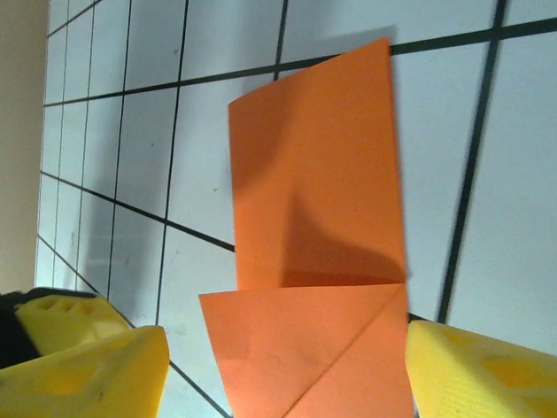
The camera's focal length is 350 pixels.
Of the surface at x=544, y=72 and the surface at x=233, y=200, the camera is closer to the surface at x=544, y=72.
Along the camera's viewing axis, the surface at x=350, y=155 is 5.9 in out.
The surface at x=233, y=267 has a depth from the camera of 8.0 in.
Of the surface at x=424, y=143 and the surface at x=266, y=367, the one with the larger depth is the surface at x=266, y=367.
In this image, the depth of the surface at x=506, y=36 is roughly 4.3 in.
